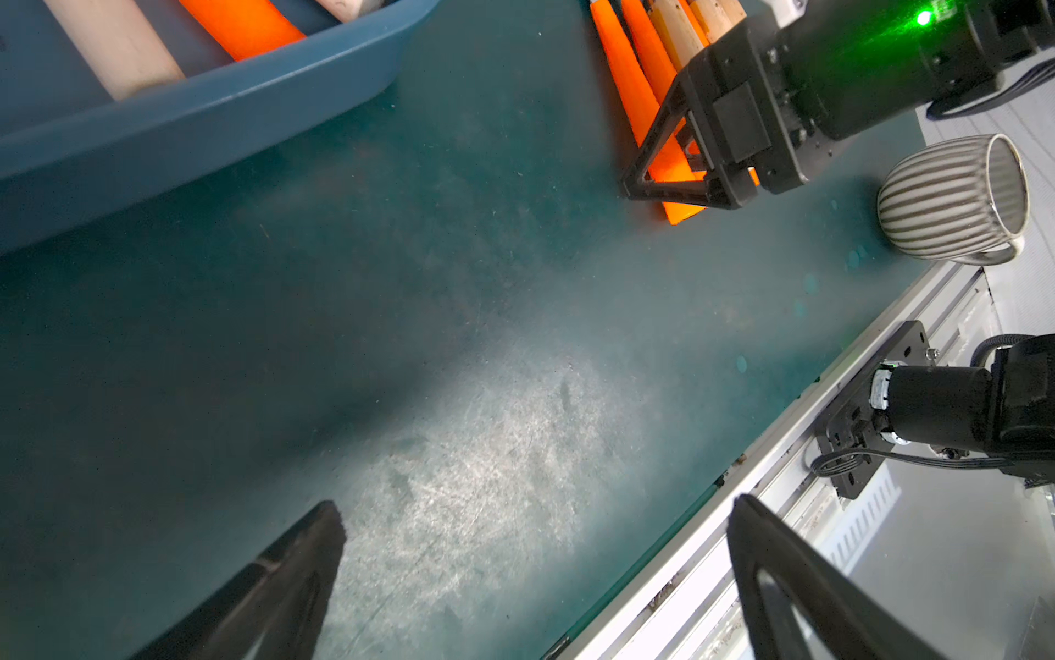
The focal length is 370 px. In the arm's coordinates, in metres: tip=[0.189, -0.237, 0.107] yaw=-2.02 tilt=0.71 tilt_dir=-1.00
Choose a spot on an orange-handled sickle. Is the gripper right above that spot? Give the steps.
Orange-handled sickle: at (668, 168)
Spot straight below the gripper: (442, 451)
Error right in the picture ≈ 0.139 m
Error up in the picture ≈ 0.159 m
Picture right, in the arm's axes = (cos(yaw), sin(yaw)) = (cos(-2.02), sin(-2.02)) = (-0.434, -0.901)
Picture up, in the arm's axes = (-sin(yaw), cos(yaw)) = (0.901, -0.434)
Move = error right × picture right + error up × picture up = 0.139 × (-0.434, -0.901) + 0.159 × (0.901, -0.434) = (0.083, -0.194) m
Target = tip + move = (0.189, -0.237) + (0.083, -0.194) = (0.272, -0.431) m
Length of the move = √(0.083² + (-0.194)²) = 0.211 m
Lined up (within 0.02 m)? 0.211 ≥ 0.02, so no
